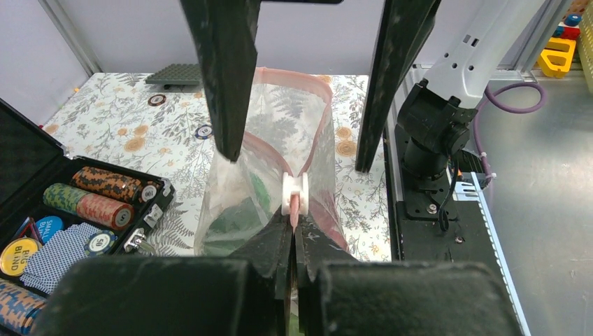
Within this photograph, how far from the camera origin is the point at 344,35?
0.665 metres

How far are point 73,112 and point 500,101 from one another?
0.899 metres

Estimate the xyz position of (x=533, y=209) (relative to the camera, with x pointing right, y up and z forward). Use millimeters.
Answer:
(342, -56, 431)

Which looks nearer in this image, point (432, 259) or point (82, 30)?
point (432, 259)

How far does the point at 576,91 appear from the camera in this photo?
1.933 feet

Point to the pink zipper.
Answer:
(297,78)

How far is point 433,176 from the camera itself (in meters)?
0.460

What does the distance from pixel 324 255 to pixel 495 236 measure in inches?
16.65

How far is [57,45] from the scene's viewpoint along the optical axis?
2.255 feet

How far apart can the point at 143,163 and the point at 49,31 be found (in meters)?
0.425

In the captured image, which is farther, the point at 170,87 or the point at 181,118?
the point at 170,87

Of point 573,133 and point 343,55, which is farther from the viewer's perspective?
point 343,55

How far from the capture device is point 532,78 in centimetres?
62.4

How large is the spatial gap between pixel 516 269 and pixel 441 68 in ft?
0.885

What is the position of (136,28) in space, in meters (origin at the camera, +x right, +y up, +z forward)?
(-0.376, 0.333, 0.694)

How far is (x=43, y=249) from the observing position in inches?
16.12

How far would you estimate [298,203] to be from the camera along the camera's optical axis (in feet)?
0.370

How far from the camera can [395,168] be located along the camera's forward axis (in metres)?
0.492
